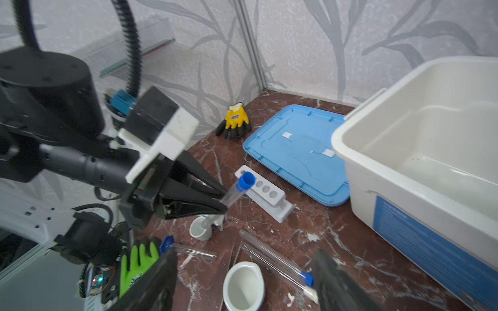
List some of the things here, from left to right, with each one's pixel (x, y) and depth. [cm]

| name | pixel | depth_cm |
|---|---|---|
| blue plastic lid | [165, 244] | 39.8 |
| white cup | [196, 231] | 39.3 |
| yellow black glove | [236, 123] | 65.1 |
| white cup | [243, 288] | 30.9 |
| blue plastic lid | [247, 180] | 18.4 |
| blue plastic lid | [295, 144] | 49.9 |

